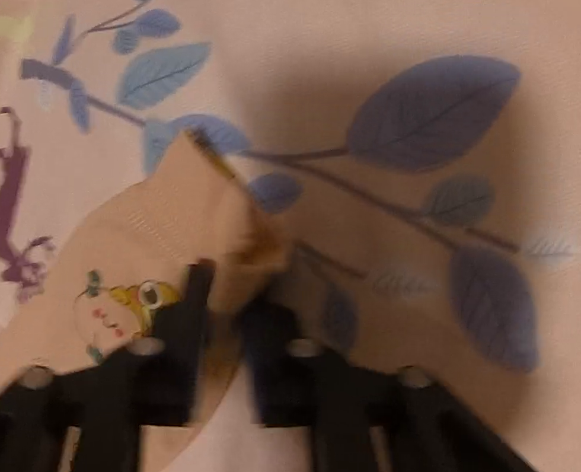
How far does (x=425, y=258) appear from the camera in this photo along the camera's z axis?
11.7 cm

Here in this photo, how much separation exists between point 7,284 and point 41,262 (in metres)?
0.04

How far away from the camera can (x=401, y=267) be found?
120 mm

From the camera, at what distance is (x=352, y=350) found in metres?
0.12

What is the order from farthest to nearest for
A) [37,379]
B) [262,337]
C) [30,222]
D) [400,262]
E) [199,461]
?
1. [30,222]
2. [199,461]
3. [400,262]
4. [262,337]
5. [37,379]

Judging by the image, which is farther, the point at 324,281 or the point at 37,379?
the point at 324,281

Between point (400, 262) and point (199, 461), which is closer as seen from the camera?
point (400, 262)

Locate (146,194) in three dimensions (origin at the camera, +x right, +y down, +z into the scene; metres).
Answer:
(-0.058, -0.016, 0.140)

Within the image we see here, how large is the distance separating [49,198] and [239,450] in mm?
162

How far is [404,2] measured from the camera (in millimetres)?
117

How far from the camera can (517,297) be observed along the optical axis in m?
0.11

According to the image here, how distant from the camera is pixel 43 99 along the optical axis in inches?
6.76

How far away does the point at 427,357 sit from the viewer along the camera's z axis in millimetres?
116

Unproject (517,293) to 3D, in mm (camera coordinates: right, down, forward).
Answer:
(79, 22, 108)

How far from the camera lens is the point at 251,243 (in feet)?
0.40

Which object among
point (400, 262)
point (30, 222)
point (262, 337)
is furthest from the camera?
point (30, 222)

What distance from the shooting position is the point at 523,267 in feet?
0.35

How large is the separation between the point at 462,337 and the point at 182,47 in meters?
0.17

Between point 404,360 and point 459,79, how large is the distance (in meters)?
0.10

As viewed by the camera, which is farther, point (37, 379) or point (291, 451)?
point (291, 451)

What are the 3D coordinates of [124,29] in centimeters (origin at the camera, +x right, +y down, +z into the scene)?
(-8.4, -10.8, 15.4)

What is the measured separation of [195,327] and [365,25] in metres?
0.12

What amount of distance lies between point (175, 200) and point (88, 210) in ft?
0.20
